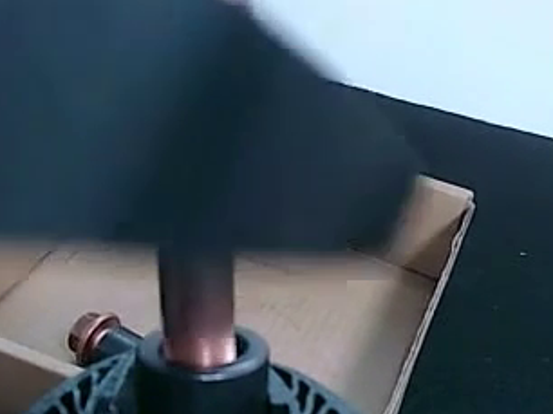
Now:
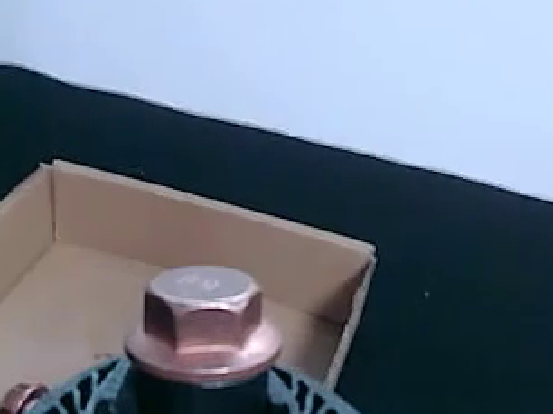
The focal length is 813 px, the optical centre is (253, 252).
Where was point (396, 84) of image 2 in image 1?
[494, 33]
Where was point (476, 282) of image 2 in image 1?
out of view
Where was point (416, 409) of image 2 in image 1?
[512, 368]
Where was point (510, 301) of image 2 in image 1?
out of view
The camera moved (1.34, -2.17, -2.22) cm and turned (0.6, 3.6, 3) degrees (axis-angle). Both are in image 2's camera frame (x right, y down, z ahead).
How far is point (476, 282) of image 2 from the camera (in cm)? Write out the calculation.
Same point in image 1: out of view, so can't triangulate
Depth ≈ 40.1 cm
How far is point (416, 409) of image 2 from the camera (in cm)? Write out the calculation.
Same point in image 1: (512, 368)
Lens distortion: small
Without the rotation = (512, 368) rotated by (-0.6, -3.6, -3) degrees = (463, 362)
Shift in x = 463 - 416 = 47 px
Pixels from centre = 463 - 253 = 210 px
Depth = (focal length × move right - pixels from centre × move ahead) / shift = (813 × 1.34 - 210 × (-2.22)) / 47 = (1089.42 - (-466.2)) / 47 = 1555.62 / 47 = 33.1 cm
